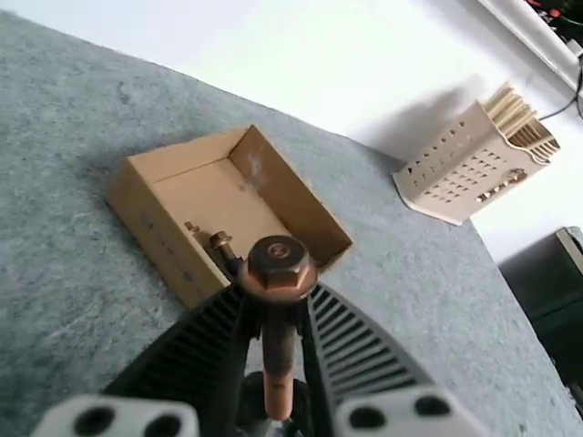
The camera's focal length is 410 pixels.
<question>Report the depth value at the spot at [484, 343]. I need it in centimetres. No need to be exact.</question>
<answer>51 cm</answer>
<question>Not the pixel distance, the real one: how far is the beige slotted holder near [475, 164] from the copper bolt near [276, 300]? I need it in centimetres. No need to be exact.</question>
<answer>52 cm</answer>
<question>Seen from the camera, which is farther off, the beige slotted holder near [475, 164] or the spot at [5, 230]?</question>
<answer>the beige slotted holder near [475, 164]</answer>
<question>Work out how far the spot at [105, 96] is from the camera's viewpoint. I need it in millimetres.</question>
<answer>381 mm</answer>
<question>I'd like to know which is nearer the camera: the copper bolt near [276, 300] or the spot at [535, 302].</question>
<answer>the copper bolt near [276, 300]</answer>
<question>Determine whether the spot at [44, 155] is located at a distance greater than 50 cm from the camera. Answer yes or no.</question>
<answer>no</answer>
